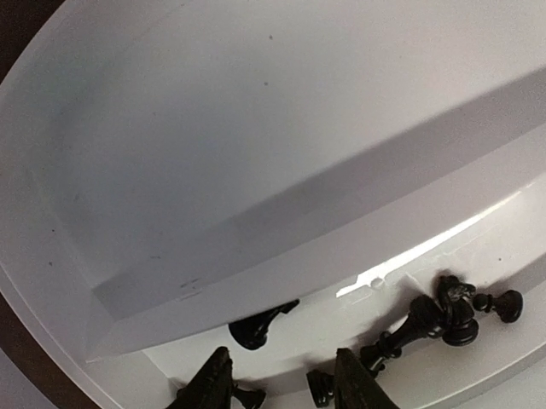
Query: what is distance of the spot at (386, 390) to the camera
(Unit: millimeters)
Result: 110 mm
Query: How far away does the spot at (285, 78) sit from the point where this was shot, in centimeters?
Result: 8.7 cm
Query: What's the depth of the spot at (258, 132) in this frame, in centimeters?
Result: 9.3 cm
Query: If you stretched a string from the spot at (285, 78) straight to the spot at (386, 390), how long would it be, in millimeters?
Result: 137 mm
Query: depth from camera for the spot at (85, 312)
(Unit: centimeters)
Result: 11.5 cm
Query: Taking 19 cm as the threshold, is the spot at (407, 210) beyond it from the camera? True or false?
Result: false
